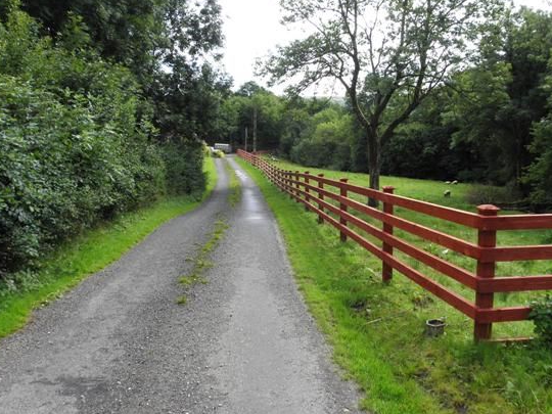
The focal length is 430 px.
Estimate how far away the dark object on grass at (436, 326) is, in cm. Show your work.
Endpoints: (424, 327), (445, 327)
Physical span ≈ 18.8 cm
Span in the image = 445 - 424 = 21 px
Distance = focal length * physical span / span in the image = 430 * 18.8 / 21 = 385.0 cm
